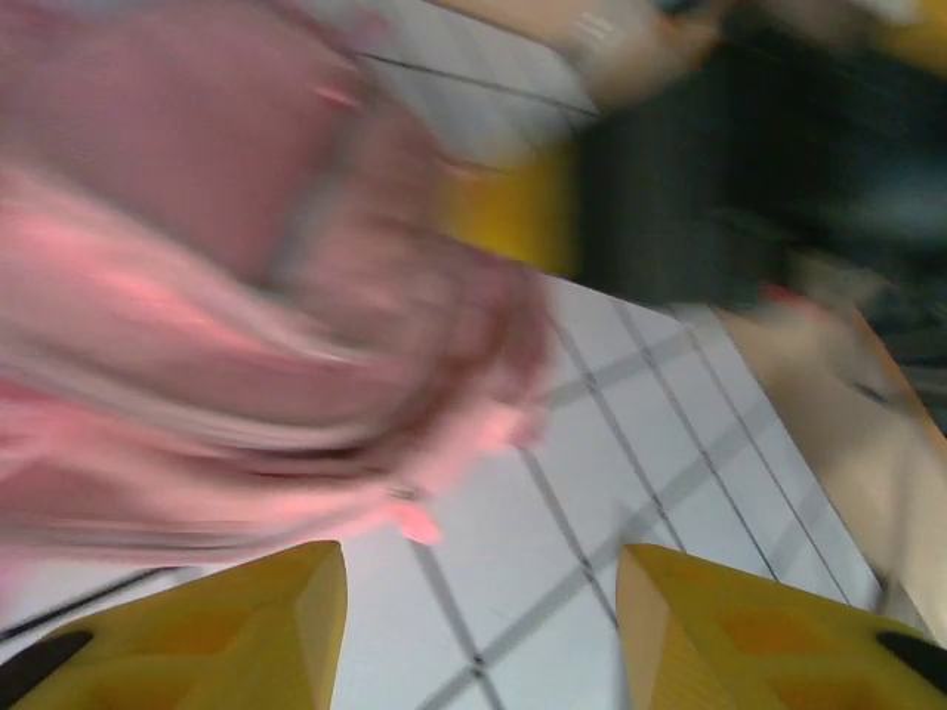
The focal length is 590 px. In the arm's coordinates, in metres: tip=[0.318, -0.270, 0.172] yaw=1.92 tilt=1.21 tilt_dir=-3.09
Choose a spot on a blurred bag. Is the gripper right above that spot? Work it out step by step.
Blurred bag: pixel (221, 296)
Going straight down, the gripper lands at: (178, 685)
Gap right in the image ≈ -0.039 m (measured parallel to the ground, though from here the point appears right of the landing spot)
Gap up in the image ≈ 0.097 m
Image right, in the arm's axes = (cos(yaw), sin(yaw)) = (cos(1.92), sin(1.92)) = (-0.342, 0.940)
Image up, in the arm's axes = (-sin(yaw), cos(yaw)) = (-0.940, -0.342)
Move = gap right × image right + gap up × image up = -0.039 × (-0.342, 0.940) + 0.097 × (-0.940, -0.342) = (-0.078, -0.070) m
Goal = tip + move = (0.318, -0.270) + (-0.078, -0.070) = (0.240, -0.340) m
Length of the move = √((-0.078)² + (-0.070)²) = 0.105 m
Lined up (within 0.02 m)? 0.105 ≥ 0.02, so no
